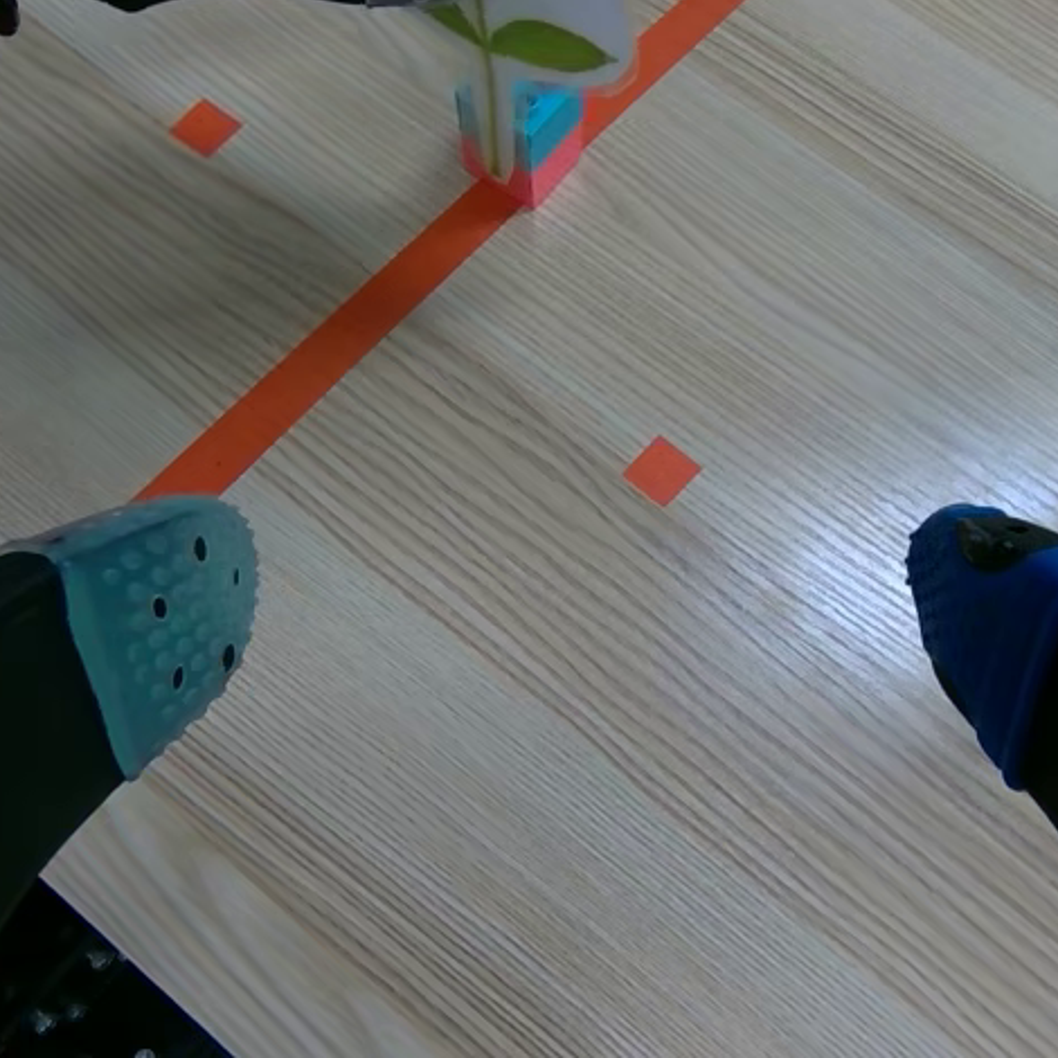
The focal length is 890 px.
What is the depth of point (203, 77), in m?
0.343
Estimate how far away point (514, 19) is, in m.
0.257
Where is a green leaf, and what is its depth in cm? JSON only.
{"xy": [539, 43], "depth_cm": 26.5}
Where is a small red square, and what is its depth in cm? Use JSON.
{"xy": [662, 471], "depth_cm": 31.3}
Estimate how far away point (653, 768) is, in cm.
27.8
